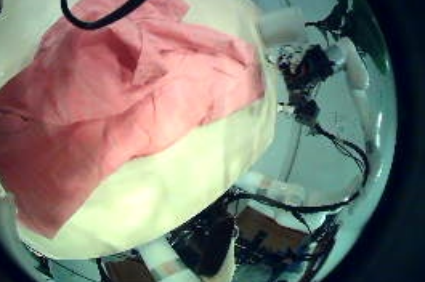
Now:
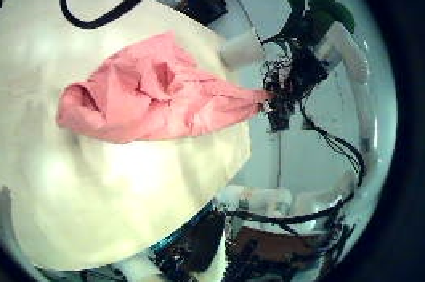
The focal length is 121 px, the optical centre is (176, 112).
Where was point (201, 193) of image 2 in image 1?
[225, 179]
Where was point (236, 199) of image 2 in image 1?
[255, 187]
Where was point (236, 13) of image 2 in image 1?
out of view
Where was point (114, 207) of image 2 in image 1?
[143, 201]
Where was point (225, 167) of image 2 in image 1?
[250, 153]
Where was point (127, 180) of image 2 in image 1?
[159, 173]
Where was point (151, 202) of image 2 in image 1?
[180, 192]
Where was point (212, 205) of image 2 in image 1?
[230, 188]
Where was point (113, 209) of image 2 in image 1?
[142, 202]
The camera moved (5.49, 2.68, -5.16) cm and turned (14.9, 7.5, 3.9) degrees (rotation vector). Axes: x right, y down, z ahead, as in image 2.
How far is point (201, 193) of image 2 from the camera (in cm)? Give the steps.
Match in image 1: (225, 179)
Lens distortion: too large to triangulate
Depth by eye ≈ 35.3 cm
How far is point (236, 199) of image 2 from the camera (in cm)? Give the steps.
Match in image 1: (255, 187)
Lens distortion: too large to triangulate
Depth by eye ≈ 38.6 cm
